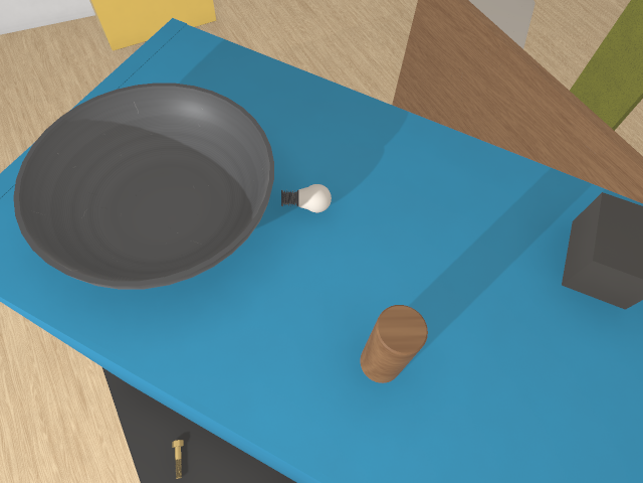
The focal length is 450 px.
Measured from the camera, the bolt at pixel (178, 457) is 23.1 in away.
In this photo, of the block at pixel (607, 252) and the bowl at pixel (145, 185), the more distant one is the bowl.
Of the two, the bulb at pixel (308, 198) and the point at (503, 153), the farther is the point at (503, 153).
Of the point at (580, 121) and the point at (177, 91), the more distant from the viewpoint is the point at (580, 121).
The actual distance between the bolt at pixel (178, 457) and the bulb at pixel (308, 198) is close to 17.9 in.
